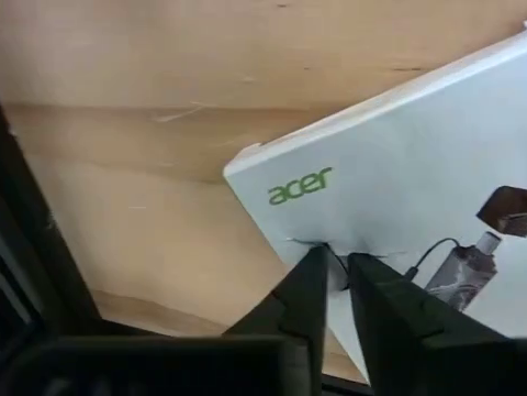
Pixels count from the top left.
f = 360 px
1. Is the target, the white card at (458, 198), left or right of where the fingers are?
right
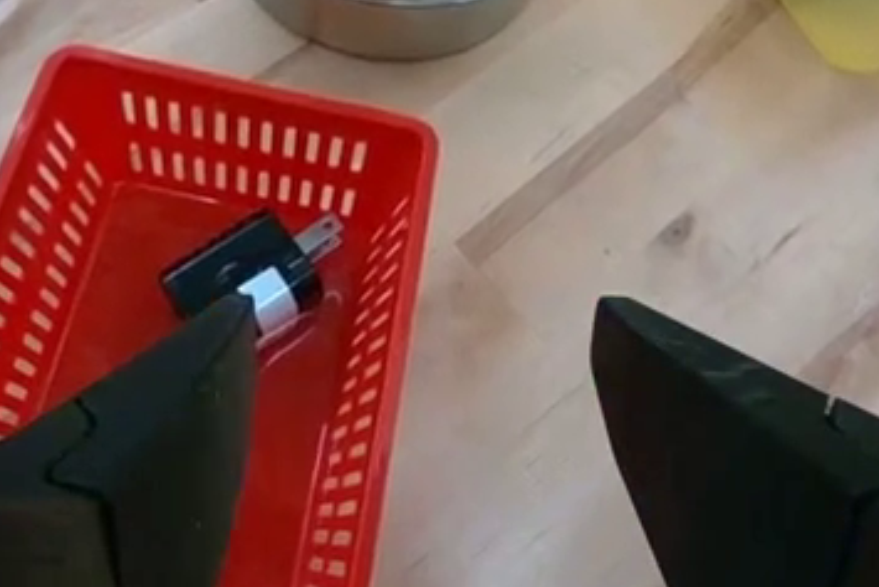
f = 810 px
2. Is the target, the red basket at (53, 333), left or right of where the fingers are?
left
